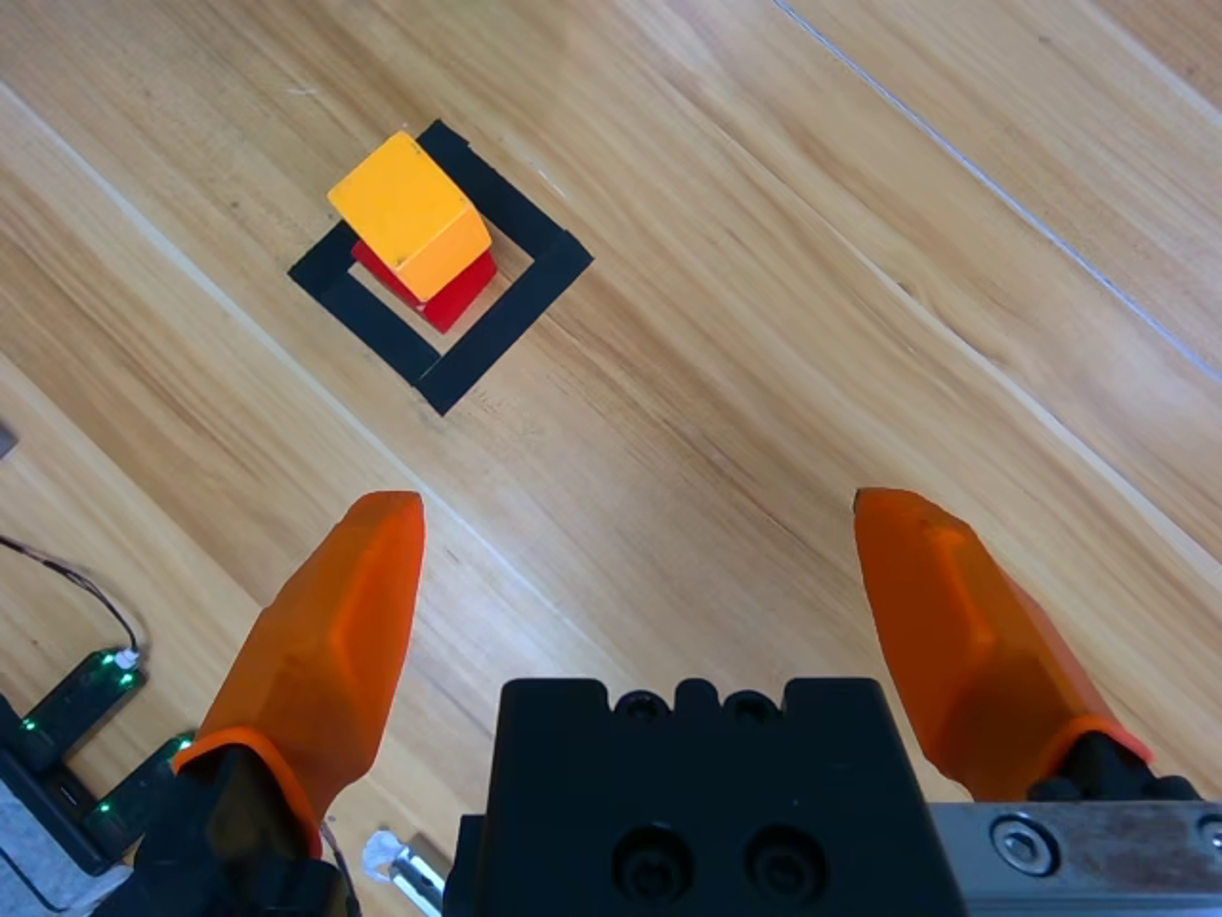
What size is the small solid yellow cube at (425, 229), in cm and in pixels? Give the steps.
Physical size ≈ 5.4 cm
Edges: (363, 161), (461, 270)
Size in the image = √((461 - 363)² + (270 - 161)²) = 147 px
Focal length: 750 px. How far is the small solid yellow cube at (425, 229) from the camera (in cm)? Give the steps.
Depth = focal length · physical size / size in the image = 750 · 5.4 / 147 = 27.6 cm
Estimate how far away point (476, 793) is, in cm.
33.2
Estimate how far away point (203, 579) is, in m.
0.339
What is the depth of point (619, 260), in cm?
35.0
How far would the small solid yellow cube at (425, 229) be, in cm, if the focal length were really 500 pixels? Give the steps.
Depth = focal length · physical size / size in the image = 500 · 5.4 / 147 = 18.4 cm
